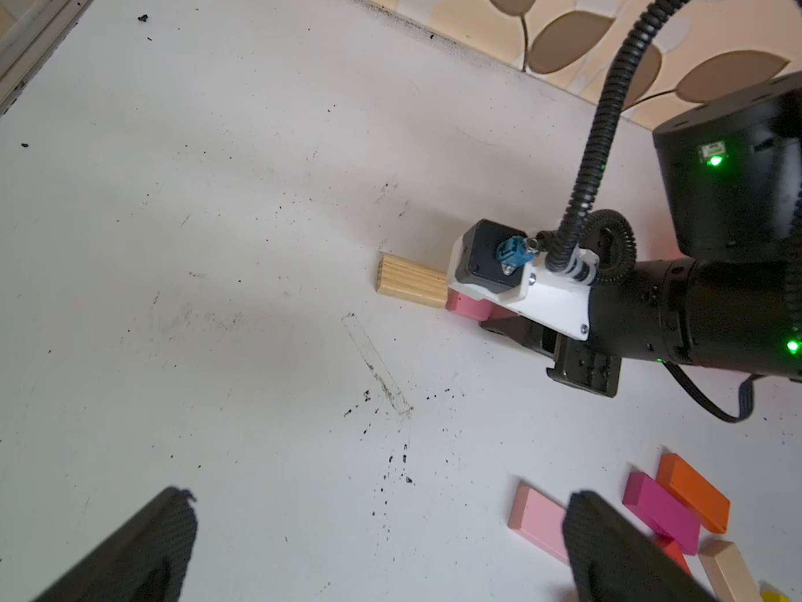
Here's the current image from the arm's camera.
What is the full left/right, up/down, forward/back move of the jaws toward the pale pink block at pixel 535,520 in m?
right: 0.111 metres; down: 0.176 metres; forward: 0.115 metres
Do we move right or left to line up with the orange block at pixel 678,477?
right
From the wrist camera view, how far is the wood block at pixel 412,282 from the fingertips in m?
0.236 metres
Tell me the along-axis distance from the gripper's tips to the orange block at pixel 678,477. In m, please.
0.163 metres
